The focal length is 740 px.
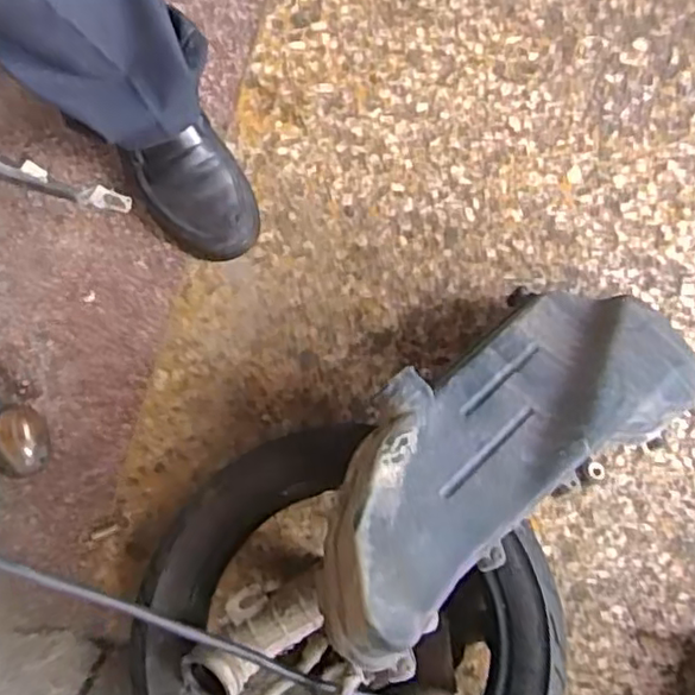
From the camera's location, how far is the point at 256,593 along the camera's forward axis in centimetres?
61.3

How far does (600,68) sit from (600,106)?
47 mm

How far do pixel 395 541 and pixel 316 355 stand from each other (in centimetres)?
31.3

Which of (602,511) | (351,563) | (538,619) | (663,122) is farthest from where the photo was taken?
(663,122)

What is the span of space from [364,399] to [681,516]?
0.337m

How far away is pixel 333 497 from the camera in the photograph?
51.5cm

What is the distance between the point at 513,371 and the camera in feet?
1.940

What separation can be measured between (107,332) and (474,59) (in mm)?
496

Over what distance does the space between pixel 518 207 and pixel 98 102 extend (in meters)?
0.430

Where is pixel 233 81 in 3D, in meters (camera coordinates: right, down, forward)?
(-0.125, -0.293, 0.817)

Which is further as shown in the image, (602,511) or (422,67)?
(422,67)

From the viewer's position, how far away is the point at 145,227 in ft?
2.565

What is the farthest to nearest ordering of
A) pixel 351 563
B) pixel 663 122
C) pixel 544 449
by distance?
pixel 663 122, pixel 544 449, pixel 351 563

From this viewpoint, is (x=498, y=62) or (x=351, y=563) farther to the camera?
(x=498, y=62)

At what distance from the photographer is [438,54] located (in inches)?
32.42

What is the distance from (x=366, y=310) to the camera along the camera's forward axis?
0.771 metres

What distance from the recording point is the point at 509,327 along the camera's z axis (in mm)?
614

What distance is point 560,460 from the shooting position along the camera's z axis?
1.761 ft

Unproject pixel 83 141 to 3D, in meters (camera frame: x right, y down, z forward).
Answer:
(-0.281, -0.219, 0.794)

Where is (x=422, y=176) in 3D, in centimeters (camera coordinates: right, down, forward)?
(8.0, -18.3, 79.6)

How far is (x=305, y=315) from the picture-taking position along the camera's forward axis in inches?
30.27

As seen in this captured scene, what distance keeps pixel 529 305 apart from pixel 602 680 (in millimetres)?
369

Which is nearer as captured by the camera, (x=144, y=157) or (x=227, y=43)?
(x=144, y=157)
